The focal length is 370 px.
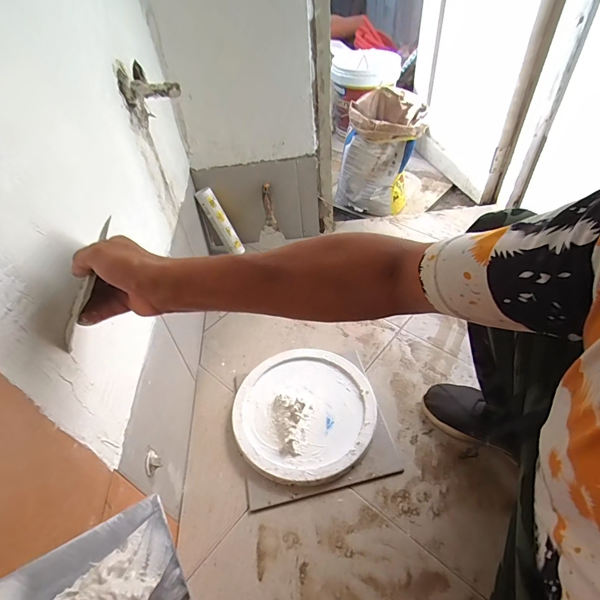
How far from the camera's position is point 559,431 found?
266 mm

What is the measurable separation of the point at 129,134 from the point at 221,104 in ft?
1.275

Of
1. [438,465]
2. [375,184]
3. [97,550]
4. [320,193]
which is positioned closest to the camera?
[97,550]

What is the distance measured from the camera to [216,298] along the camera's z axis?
0.373 m

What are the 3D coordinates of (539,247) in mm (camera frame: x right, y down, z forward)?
(159, -34, 242)

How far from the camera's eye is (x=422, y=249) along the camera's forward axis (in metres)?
0.374

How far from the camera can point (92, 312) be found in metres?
0.400

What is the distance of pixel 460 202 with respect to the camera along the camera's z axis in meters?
1.578

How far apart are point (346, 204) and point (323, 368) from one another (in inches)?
32.67

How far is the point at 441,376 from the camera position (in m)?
0.863

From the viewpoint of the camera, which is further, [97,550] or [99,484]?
[99,484]

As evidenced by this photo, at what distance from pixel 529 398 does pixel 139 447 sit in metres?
0.540

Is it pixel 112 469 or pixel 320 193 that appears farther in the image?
pixel 320 193

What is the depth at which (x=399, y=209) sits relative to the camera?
1.453 m

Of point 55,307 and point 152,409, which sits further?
point 152,409

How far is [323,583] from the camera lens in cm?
60.4

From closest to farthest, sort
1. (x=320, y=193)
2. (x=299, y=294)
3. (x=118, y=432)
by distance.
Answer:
1. (x=299, y=294)
2. (x=118, y=432)
3. (x=320, y=193)

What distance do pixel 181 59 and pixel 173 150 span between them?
212 millimetres

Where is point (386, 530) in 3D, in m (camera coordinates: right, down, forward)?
(0.154, 0.408, 0.650)

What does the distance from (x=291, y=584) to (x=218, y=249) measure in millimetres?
943

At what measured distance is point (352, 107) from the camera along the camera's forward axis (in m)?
1.257

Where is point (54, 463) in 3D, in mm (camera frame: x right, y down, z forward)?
(-246, 164, 379)

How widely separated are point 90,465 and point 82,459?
0.79 inches
